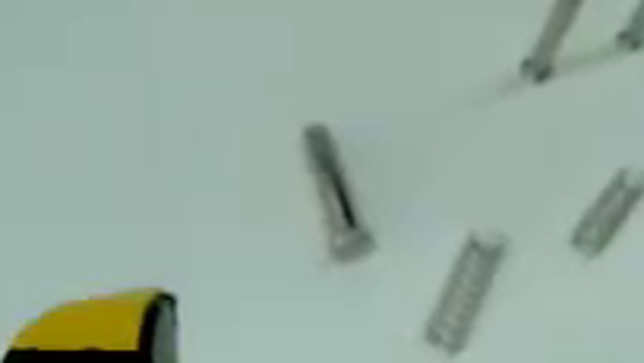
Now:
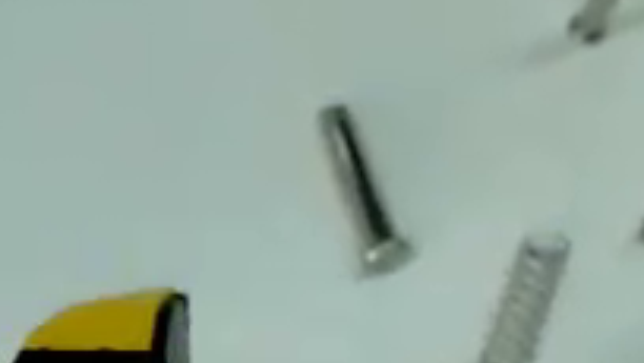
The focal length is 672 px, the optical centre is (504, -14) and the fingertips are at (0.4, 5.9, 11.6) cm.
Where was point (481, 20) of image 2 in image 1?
[445, 60]
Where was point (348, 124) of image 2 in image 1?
[326, 141]
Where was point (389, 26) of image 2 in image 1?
[365, 64]
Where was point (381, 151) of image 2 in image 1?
[353, 162]
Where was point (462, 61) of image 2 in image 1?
[427, 93]
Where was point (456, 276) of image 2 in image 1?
[412, 271]
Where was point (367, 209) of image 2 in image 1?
[341, 209]
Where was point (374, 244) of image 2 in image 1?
[342, 234]
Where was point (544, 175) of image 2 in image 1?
[496, 187]
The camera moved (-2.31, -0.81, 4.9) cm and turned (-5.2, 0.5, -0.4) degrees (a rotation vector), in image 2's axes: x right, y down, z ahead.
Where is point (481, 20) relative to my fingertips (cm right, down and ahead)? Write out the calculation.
Match in image 1: (445, 60)
Lens distortion: small
With the camera's turn undone = (445, 60) rotated by (5.2, -0.5, 0.4) degrees = (439, -2)
Shift in x = 439 - 481 = -42 px
Pixels from centre = 439 - 504 = -65 px
Depth = (focal length · move right - pixels from centre · move ahead) / shift = (672 · (-2.31) - (-65) · 4.9) / (-42) = (-1552.32 - (-318.5)) / (-42) = -1233.82 / (-42) = 29.4 cm
Right of the camera = (x - centre x) · depth / focal length = (481 - 504) · 29.4 / 672 = -1.0 cm
Down from the camera = (y - centre y) · depth / focal length = (20 - (-14)) · 29.4 / 672 = 1.5 cm
From the fingertips = (right, down, depth) - fingertips = (-1.0, 1.5, 29.4) - (0.4, 5.9, 11.6) = (-1.4, -4.4, 17.8) cm
Would the fingertips close on that exact spot? no
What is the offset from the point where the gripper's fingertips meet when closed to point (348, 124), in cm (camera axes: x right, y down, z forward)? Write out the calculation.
Match in image 1: (326, 141)
Lens distortion: small
With the camera's turn undone = (326, 141) rotated by (5.2, -0.5, 0.4) degrees = (322, 77)
Shift in y = 77 - 124 = -47 px
Pixels from centre = 77 - (-14) = 91 px
Depth = (focal length · move down - pixels from centre · move ahead) / shift = (672 · (-0.81) - 91 · 4.9) / (-47) = (-544.32 - 445.9) / (-47) = -990.22 / (-47) = 21.1 cm
Right of the camera ≈ -5.0 cm
Down from the camera ≈ 4.5 cm
From the fingertips = (right, down, depth) - fingertips = (-5.0, 4.5, 21.1) - (0.4, 5.9, 11.6) = (-5.4, -1.4, 9.5) cm
Would the fingertips close on that exact spot? no
